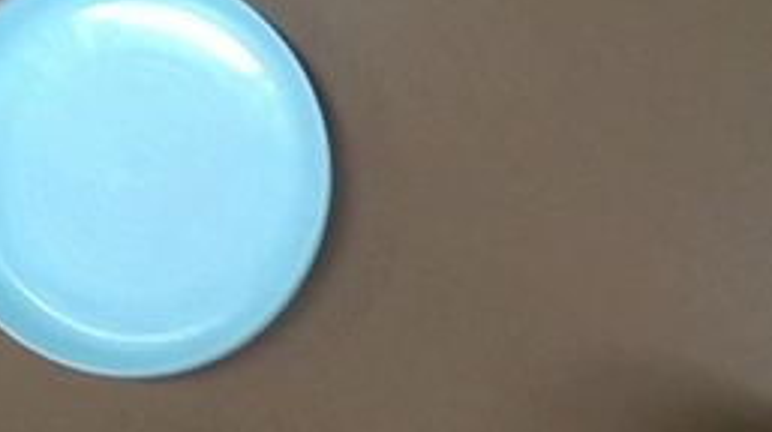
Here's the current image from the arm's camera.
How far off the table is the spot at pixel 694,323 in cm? 0.0
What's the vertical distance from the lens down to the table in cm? 53.6
